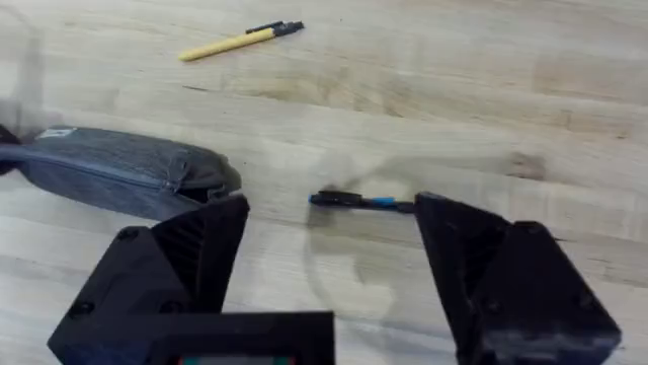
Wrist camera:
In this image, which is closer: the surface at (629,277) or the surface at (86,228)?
The surface at (629,277)
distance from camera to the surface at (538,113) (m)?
0.385 meters
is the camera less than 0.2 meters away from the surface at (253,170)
No
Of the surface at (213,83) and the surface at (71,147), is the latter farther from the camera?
No
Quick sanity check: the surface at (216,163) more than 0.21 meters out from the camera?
Yes
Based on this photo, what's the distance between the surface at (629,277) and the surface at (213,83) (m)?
0.482 meters
